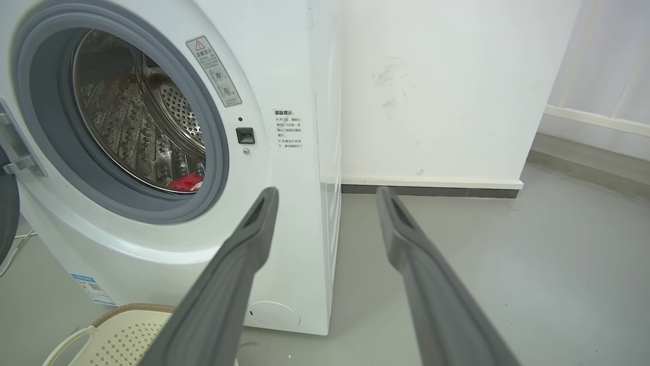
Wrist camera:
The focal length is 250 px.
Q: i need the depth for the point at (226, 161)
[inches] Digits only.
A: 14.1
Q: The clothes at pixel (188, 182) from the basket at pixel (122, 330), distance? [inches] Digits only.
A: 12.7
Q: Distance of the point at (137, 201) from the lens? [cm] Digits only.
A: 45.2
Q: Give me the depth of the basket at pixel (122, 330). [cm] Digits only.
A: 47.6
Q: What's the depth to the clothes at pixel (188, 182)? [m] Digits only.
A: 0.569
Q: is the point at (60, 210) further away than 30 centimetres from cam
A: yes
